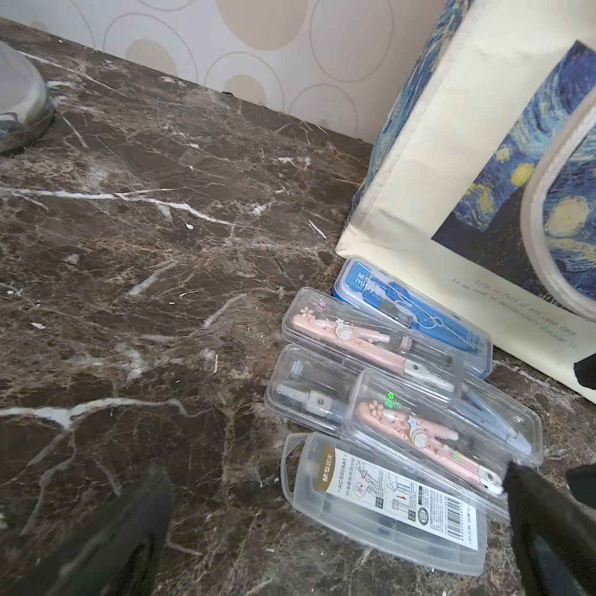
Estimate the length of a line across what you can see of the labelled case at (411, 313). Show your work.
Actual size ≈ 15.8 cm
Edges: (340, 273), (491, 359)
Size in the image = sqrt((491 - 340)^2 + (359 - 273)^2) = 174 px
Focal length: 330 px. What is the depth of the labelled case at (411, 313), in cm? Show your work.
Depth = focal length * actual size / size in the image = 330 * 15.8 / 174 = 30.0 cm
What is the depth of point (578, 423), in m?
0.325
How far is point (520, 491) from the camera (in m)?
0.087
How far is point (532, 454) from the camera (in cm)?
27.2
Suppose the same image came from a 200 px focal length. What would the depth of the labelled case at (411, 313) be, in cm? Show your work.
Depth = focal length * actual size / size in the image = 200 * 15.8 / 174 = 18.2 cm
